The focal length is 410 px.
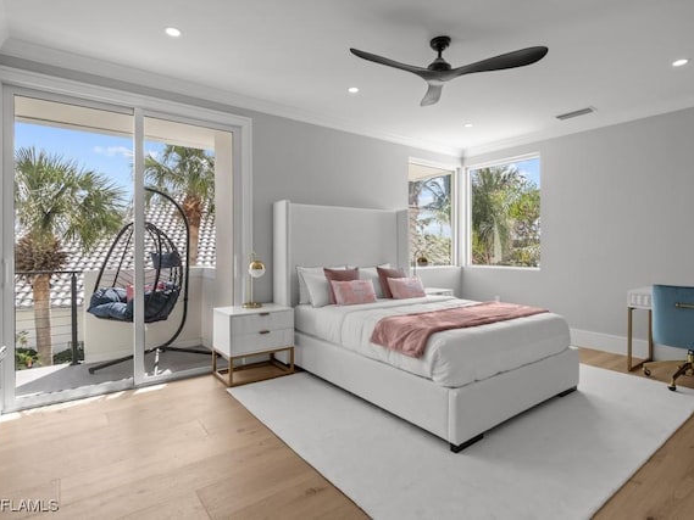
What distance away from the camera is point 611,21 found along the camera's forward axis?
8.63ft

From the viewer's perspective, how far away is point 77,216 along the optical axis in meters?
3.43

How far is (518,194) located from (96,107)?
4957mm

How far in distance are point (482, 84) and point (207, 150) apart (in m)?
2.66

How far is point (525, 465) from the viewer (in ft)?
7.34

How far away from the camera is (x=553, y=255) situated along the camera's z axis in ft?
16.7

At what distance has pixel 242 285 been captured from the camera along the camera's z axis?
4.16 m

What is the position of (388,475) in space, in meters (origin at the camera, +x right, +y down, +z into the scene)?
(0.22, 1.15, 2.18)

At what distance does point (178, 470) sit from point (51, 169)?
8.31 ft

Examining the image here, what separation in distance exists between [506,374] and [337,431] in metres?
1.19

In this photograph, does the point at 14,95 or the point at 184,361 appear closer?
the point at 14,95

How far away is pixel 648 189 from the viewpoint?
13.8ft

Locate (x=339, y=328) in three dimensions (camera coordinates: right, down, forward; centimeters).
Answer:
(-6, 58, 348)

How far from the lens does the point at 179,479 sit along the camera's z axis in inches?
86.6

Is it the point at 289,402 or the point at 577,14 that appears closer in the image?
the point at 577,14

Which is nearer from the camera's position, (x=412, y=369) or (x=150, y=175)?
(x=412, y=369)

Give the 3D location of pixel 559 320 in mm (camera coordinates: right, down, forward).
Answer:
(1690, 484, 3210)

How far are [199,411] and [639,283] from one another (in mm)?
4500

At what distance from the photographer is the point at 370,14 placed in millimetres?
2636

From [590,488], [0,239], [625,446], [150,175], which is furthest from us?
[150,175]

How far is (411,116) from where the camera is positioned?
4.63m

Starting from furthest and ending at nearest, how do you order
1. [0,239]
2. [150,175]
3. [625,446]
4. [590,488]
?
[150,175] > [0,239] > [625,446] > [590,488]

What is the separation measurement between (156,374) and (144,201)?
155cm
